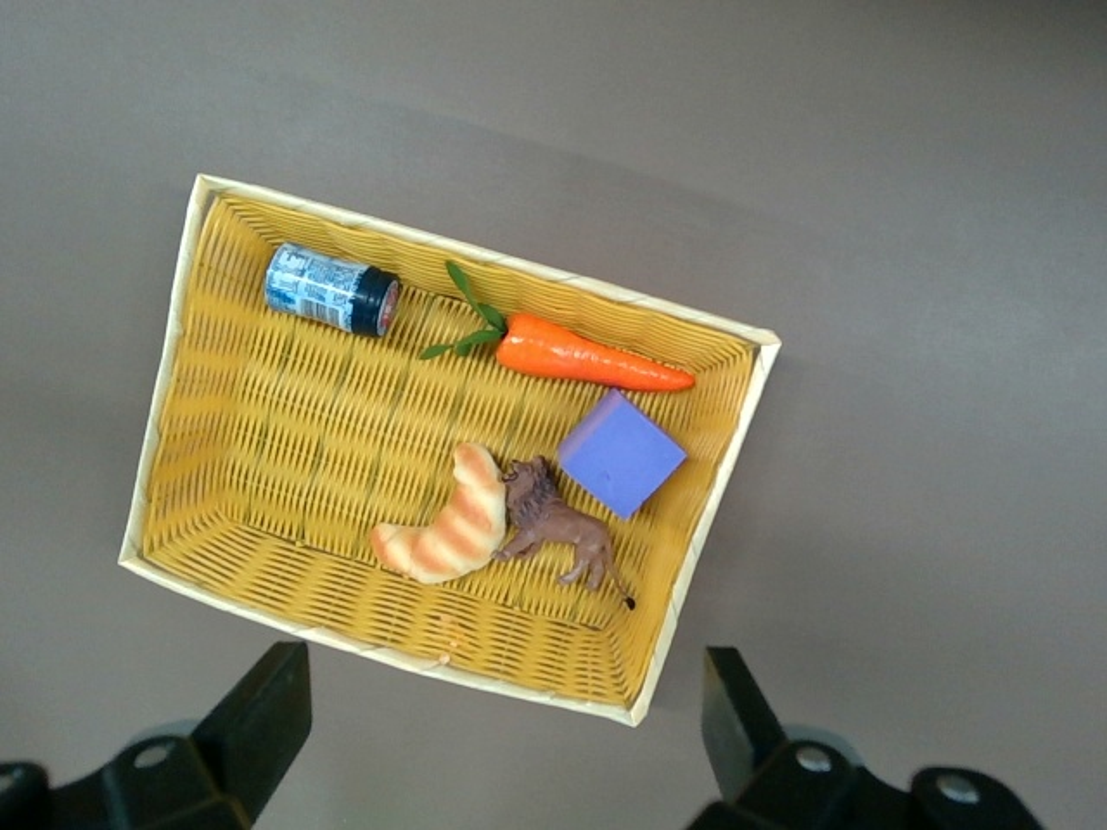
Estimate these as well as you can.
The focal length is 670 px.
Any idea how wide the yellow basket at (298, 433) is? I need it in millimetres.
383 mm wide.
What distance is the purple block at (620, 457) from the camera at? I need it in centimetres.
Roughly 44.6 cm.
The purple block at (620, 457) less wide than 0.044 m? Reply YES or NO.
NO
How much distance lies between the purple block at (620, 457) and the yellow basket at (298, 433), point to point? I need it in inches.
Somewhere around 9.8 in.
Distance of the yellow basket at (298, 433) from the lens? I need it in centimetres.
Looks like 51.0 cm.
